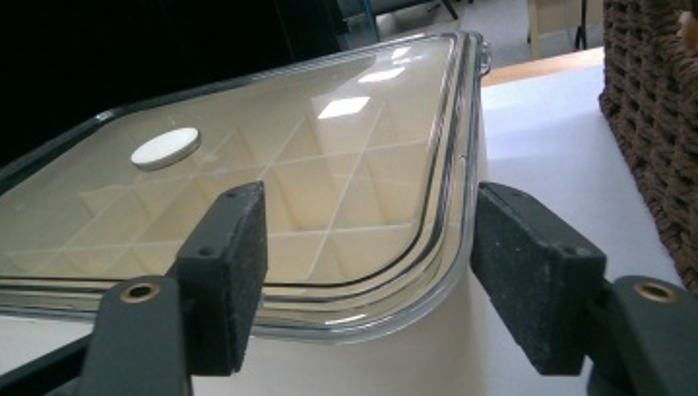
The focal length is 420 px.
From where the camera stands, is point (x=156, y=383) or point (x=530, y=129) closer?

point (x=156, y=383)

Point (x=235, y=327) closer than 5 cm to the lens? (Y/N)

N

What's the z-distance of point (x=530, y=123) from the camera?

28.6 cm

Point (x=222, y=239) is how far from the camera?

7.2 cm

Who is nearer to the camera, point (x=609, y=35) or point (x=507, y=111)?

point (x=609, y=35)

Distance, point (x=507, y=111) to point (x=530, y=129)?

3.5 cm

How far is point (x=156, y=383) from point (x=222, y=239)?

2.8 cm

